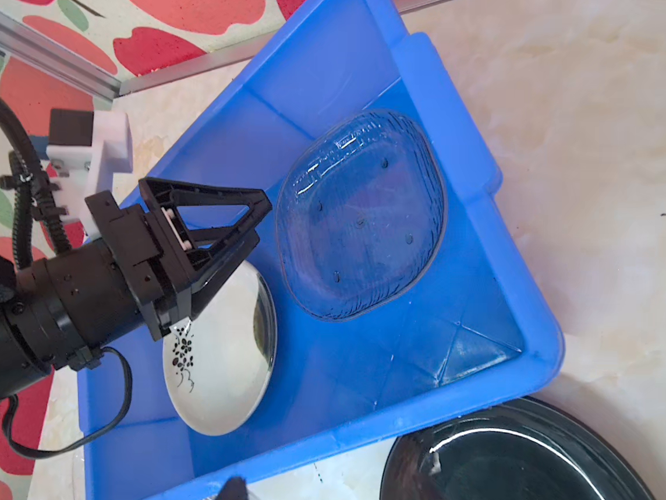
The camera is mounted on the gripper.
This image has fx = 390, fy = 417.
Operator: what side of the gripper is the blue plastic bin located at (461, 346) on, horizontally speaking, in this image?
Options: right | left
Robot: right
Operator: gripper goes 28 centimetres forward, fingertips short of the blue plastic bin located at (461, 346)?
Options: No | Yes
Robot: No
